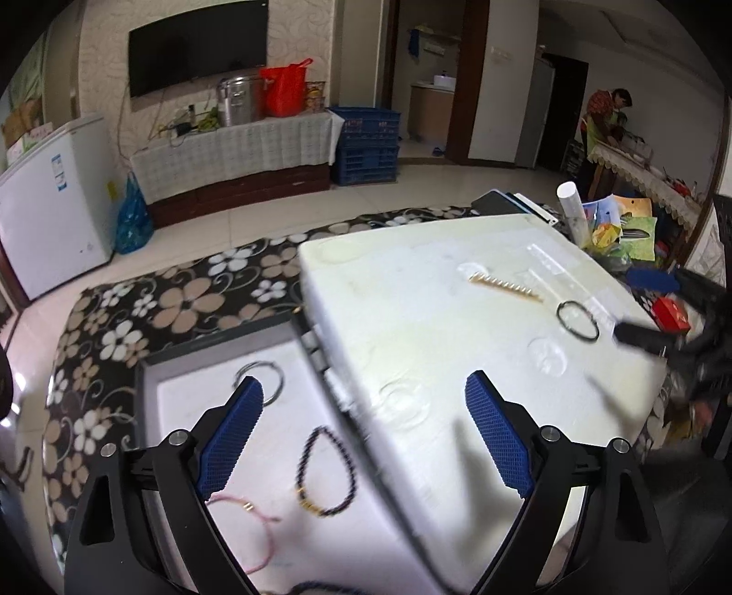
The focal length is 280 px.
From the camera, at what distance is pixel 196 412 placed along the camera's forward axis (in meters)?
0.214

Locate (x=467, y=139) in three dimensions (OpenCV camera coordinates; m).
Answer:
(0.969, -1.562, 2.253)

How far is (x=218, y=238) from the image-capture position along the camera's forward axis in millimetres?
1225

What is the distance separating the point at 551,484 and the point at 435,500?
7.7cm

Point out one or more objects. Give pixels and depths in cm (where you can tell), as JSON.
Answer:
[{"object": "silver ring bracelet", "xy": [281, 375]}, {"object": "lid", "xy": [412, 320], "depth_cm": 18.8}, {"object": "pink cord bracelet", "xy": [247, 521]}, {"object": "grey tray", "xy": [150, 366], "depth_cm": 21.4}, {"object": "dark beaded bracelet", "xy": [327, 471]}, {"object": "floral tablecloth", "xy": [160, 301], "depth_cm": 31.4}]

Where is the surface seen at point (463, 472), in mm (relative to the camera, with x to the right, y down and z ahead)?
(49, 84, 117)

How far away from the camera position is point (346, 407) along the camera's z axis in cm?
19.0

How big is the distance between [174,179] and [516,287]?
5.371ft

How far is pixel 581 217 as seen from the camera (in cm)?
42.2

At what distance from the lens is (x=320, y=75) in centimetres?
141.9

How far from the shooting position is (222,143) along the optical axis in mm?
1163

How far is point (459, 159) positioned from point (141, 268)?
276.1cm

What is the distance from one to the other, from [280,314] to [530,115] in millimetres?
3460

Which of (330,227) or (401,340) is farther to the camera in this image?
(330,227)

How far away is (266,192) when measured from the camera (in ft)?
4.879

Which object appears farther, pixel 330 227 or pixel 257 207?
pixel 257 207

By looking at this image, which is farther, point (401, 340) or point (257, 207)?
point (257, 207)

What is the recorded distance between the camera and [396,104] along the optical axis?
273.9 cm
